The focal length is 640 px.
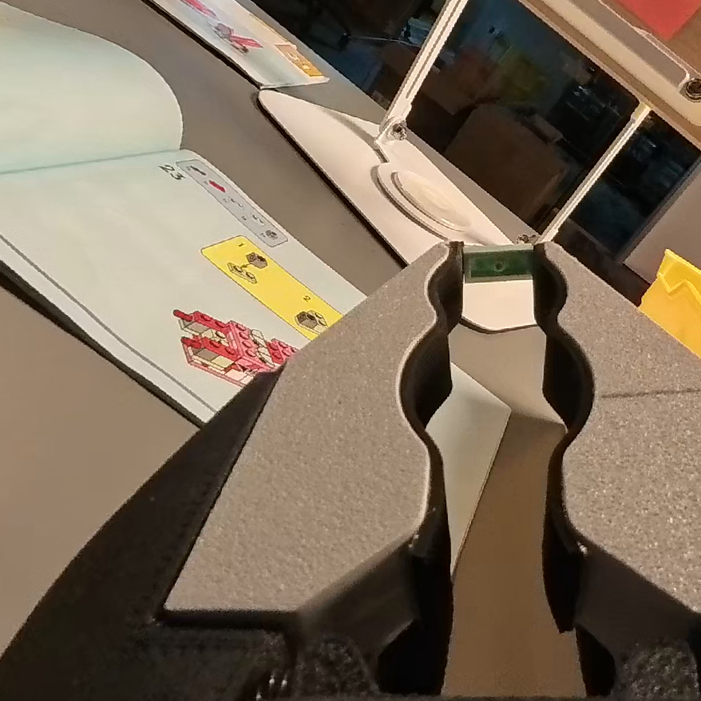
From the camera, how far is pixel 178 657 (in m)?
0.068

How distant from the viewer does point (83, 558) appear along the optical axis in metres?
0.080

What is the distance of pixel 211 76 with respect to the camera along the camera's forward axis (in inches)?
16.06

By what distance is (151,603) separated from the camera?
74 mm

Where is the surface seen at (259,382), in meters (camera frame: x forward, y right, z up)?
(0.101, -0.012, -0.004)

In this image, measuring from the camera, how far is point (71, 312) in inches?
8.21

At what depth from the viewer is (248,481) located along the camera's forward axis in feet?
0.277

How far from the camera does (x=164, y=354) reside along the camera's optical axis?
21.6 centimetres

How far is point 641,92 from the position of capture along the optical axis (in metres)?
0.320

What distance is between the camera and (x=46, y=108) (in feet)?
0.826
